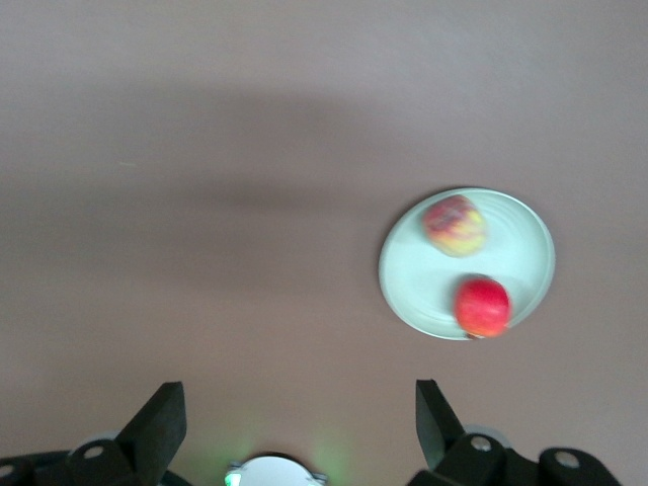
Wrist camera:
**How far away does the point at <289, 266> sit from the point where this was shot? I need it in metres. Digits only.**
0.578

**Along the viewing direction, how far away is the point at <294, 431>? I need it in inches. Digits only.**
27.6

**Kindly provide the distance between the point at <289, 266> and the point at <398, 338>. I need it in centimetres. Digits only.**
20.4

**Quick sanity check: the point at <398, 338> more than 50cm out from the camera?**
Yes

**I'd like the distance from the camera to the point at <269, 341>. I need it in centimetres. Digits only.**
63.2

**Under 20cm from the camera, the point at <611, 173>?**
No

